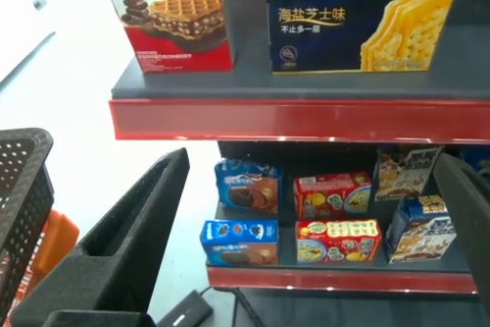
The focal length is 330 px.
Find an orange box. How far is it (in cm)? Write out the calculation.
Position in the image: (332, 241)
Edges: (297, 242), (380, 240)
Size in the image = sqrt((380 - 297)^2 + (242 - 240)^2) = 83 px
Physical size ≈ 14.6 cm
Distance from the camera = focal length * physical size / size in the image = 330 * 14.6 / 83 = 58.0 cm
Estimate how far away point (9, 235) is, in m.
0.305
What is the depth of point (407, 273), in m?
0.607
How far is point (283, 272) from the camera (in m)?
0.613
